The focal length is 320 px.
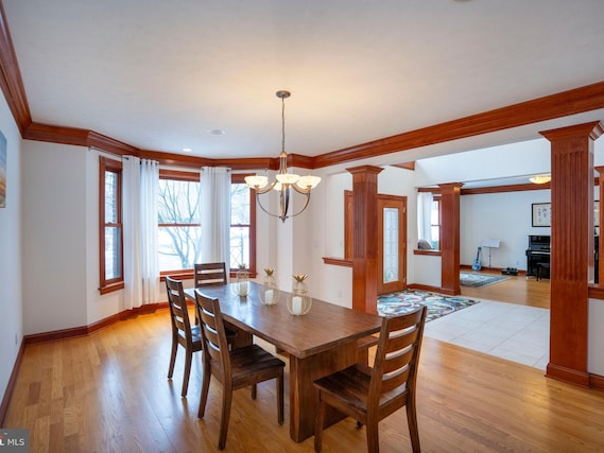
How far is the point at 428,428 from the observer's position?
7.45ft

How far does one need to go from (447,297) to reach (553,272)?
11.4 ft

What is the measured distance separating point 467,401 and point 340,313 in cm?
126

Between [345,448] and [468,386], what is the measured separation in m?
1.44

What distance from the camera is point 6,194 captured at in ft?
8.58

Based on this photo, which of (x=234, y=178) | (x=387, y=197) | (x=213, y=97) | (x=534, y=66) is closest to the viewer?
(x=534, y=66)

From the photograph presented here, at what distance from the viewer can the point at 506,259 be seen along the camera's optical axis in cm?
966

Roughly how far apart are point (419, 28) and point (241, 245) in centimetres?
440

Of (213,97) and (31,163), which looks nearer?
(213,97)

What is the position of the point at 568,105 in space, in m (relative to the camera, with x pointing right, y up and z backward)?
(2.27, 1.03, -2.80)

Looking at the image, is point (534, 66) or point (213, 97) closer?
point (534, 66)

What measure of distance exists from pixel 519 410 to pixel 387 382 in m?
1.47

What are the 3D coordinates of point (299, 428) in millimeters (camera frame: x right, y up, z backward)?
(-15, -1304, -2088)

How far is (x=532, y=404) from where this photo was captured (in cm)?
257

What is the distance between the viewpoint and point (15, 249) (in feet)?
10.2

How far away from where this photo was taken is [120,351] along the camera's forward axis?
3.50 metres

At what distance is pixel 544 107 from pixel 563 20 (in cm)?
131

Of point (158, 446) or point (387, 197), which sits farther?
point (387, 197)

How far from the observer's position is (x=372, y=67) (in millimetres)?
2314

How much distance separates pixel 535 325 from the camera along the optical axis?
4.62 m

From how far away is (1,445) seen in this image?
164 centimetres

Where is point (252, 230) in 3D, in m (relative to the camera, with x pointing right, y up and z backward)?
(-0.87, -0.07, -5.57)

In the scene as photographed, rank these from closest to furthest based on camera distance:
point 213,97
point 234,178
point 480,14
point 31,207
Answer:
point 480,14, point 213,97, point 31,207, point 234,178
